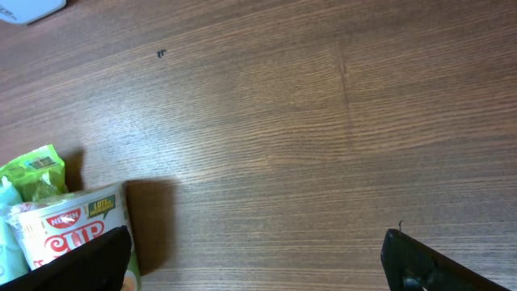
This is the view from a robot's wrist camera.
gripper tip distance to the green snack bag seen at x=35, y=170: 30.5 cm.
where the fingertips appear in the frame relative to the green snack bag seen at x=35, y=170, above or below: Below.
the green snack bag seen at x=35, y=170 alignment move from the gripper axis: 24.2 cm to the left / 7.2 cm down.
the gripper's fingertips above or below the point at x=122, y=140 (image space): Below.
